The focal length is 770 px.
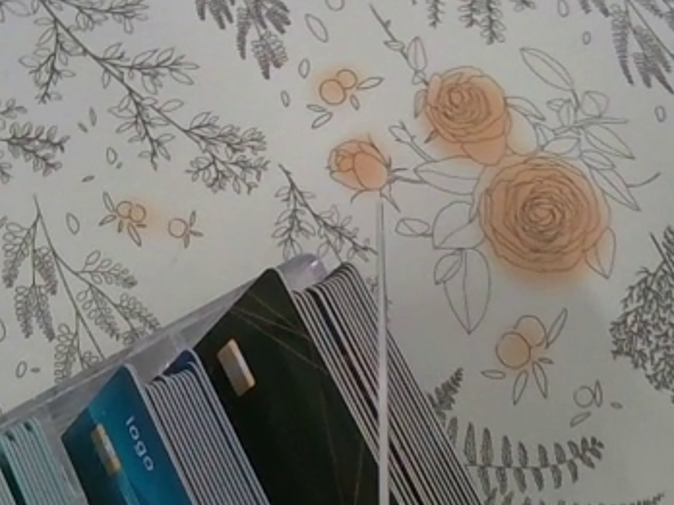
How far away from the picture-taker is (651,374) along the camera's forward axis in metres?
0.219

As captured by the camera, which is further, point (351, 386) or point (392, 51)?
point (392, 51)

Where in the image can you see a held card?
(382,415)

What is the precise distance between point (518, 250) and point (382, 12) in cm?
9.0

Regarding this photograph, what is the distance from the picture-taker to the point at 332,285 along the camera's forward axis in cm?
15.0

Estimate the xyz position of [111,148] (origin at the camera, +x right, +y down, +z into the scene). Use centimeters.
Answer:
(-6.8, -3.1, 23.8)

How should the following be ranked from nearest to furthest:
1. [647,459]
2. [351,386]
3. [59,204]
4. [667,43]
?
1. [351,386]
2. [647,459]
3. [59,204]
4. [667,43]

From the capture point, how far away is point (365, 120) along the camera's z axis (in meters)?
0.242

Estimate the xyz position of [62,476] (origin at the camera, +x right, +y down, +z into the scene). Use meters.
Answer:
(-0.058, 0.047, 0.160)

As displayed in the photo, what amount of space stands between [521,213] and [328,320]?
4.24 inches

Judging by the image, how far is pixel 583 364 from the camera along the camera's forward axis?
22.0 centimetres

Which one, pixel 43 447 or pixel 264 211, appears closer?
pixel 43 447

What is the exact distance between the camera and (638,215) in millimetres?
234

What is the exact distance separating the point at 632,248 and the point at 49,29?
7.64 inches

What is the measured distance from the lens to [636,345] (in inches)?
8.73

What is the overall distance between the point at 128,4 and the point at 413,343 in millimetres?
141

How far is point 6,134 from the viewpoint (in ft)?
0.783

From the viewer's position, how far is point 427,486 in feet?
0.440
